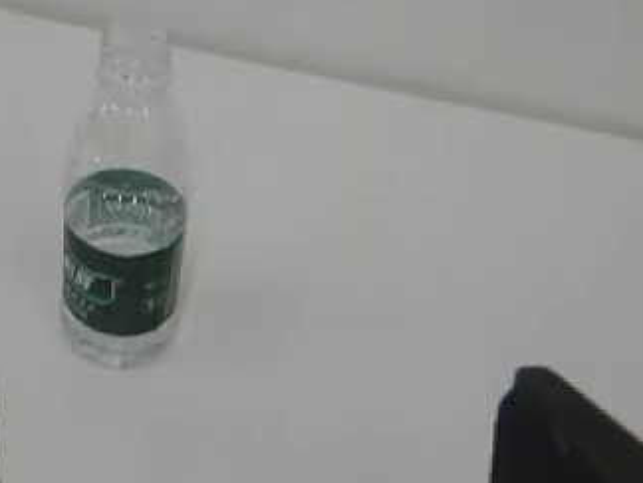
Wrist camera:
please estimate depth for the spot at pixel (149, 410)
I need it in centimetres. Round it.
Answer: About 47 cm from the camera.
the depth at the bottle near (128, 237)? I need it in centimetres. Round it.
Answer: I'd say 43 cm.
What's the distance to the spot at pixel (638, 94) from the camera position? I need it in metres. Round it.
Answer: The camera is 0.72 m from the spot at pixel (638, 94).
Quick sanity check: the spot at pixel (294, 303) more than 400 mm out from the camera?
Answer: yes
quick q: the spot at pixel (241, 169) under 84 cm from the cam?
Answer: yes
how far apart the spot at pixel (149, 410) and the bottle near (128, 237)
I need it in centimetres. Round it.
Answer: 9 cm or so.
